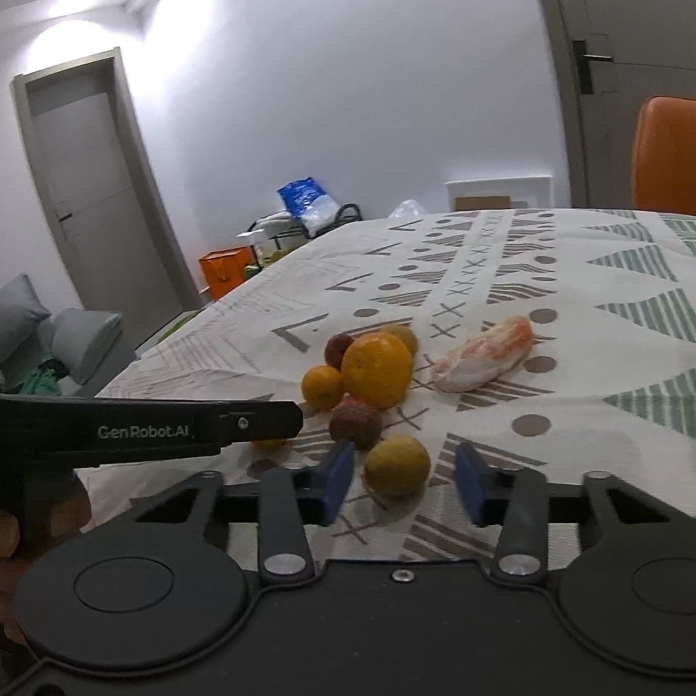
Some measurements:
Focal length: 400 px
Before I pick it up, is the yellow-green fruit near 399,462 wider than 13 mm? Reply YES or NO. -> YES
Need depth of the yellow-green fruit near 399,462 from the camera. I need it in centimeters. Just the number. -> 15.4
